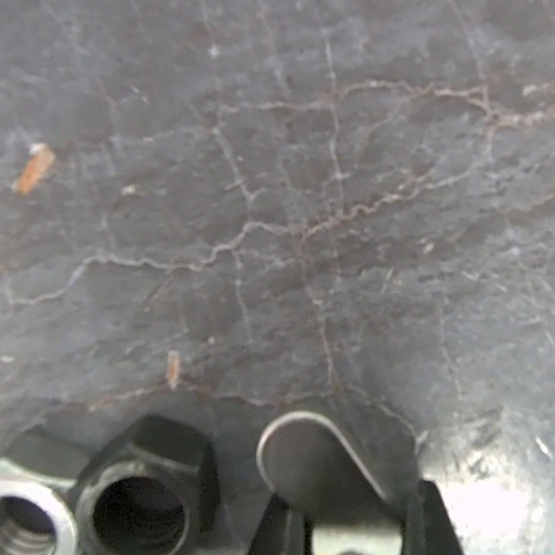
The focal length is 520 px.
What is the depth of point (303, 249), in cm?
9.0
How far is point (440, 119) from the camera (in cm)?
8.8
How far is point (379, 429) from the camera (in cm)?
9.6
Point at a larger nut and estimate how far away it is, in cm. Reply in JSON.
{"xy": [150, 483], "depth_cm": 9.1}
